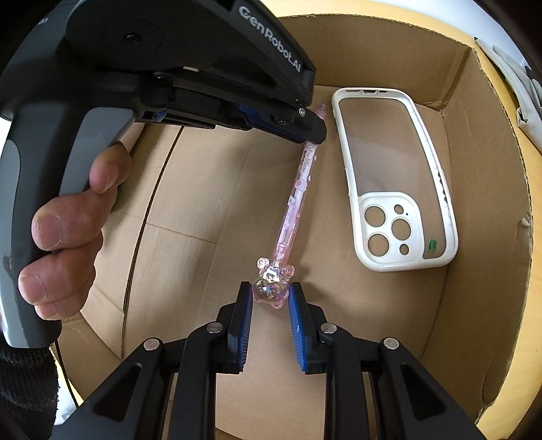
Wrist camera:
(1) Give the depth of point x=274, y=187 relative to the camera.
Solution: 144 mm.
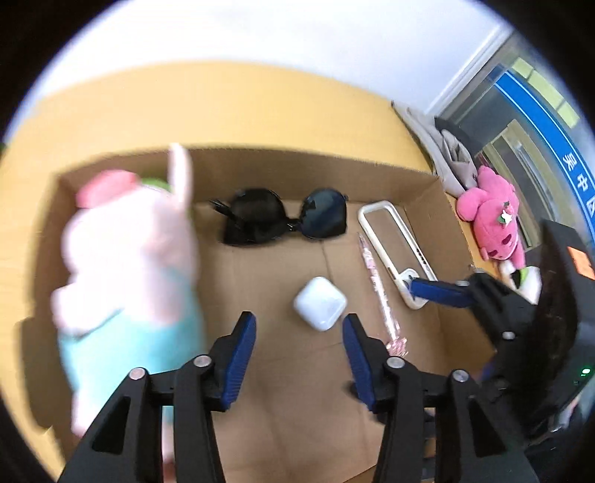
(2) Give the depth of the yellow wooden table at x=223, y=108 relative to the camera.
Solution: 312 mm.
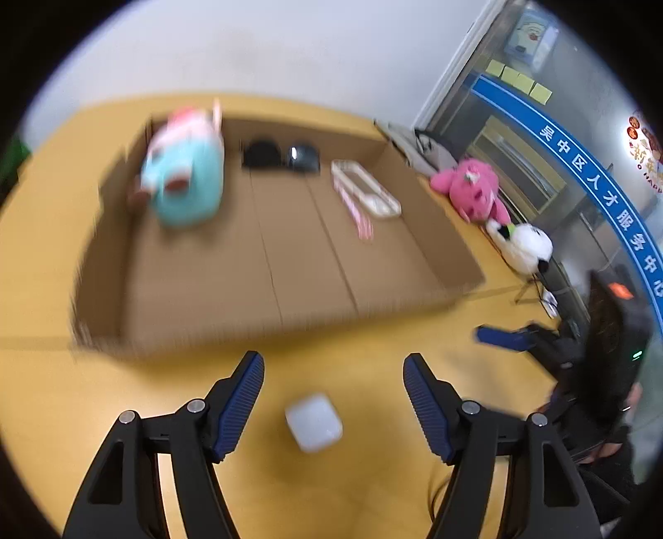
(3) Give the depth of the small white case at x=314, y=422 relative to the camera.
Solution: 187 mm.
